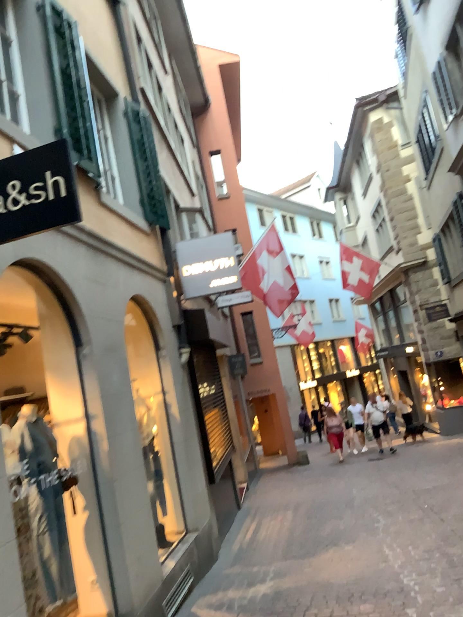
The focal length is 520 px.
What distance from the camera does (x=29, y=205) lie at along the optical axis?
2.33 meters

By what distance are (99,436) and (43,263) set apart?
1.37 meters

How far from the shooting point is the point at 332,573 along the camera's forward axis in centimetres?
455

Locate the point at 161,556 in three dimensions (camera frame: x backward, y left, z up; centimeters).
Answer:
(-448, 60, -221)

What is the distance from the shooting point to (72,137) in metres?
4.45

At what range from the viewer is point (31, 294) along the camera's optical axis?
4.06m

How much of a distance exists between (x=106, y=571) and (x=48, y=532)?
706mm

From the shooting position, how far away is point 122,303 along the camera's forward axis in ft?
16.1

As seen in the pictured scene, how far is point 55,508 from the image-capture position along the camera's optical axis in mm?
3459

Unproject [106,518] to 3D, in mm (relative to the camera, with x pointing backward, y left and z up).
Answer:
(-3852, 928, -1616)

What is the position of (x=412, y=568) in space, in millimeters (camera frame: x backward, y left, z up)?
(-4387, -1548, -2271)

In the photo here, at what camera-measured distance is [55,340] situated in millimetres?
4090

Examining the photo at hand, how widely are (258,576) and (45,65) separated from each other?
196 inches

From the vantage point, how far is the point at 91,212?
181 inches

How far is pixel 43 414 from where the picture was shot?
4027mm
